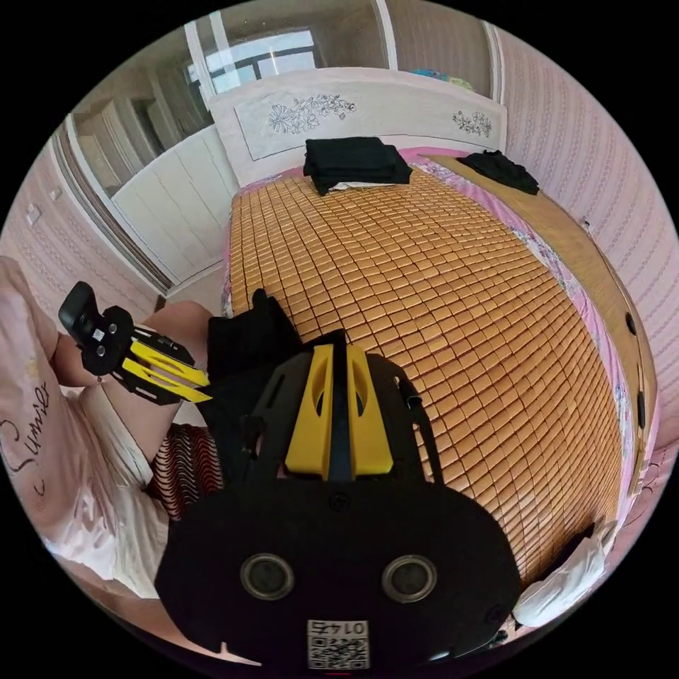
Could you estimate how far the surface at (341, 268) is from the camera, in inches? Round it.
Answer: 16
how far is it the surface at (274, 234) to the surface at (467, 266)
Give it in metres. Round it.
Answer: 0.51
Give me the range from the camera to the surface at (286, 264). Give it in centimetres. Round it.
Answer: 43
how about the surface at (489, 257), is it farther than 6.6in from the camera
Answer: yes
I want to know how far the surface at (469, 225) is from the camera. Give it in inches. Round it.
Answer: 18
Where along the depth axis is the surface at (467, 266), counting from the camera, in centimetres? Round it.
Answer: 39
